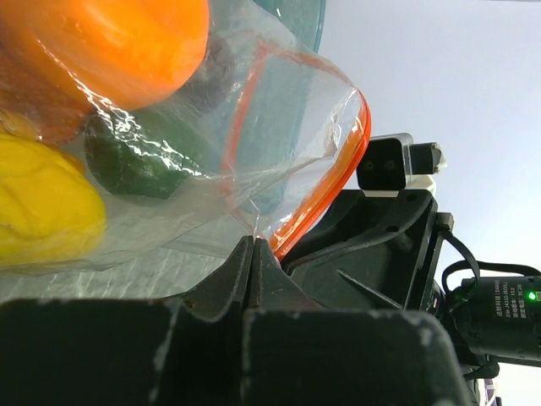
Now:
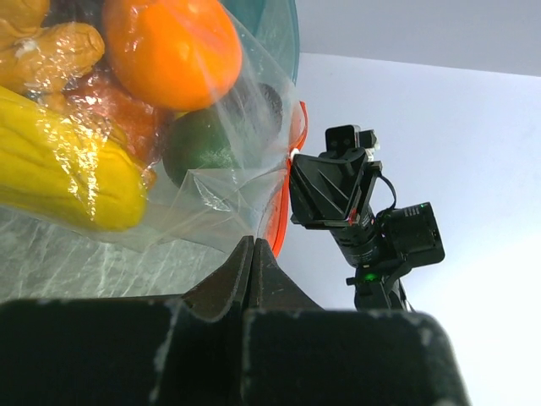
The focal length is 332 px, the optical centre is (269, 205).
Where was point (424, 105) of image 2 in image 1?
[479, 52]
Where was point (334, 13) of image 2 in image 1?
out of view
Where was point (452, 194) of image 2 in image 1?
[511, 162]
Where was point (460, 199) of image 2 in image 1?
[520, 166]
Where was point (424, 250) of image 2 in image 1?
moved
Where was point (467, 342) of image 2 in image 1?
hidden
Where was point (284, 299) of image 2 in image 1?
on the gripper
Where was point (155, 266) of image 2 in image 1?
[155, 266]
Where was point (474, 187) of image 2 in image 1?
[540, 152]
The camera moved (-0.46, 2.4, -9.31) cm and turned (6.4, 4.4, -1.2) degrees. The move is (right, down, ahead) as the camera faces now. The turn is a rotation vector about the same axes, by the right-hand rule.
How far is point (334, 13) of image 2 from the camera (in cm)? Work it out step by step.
Same point in image 1: out of view, so can't triangulate
Estimated depth: about 80.8 cm
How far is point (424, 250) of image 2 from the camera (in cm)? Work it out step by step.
Same point in image 1: it moved, so can't triangulate
Estimated depth: about 38.0 cm
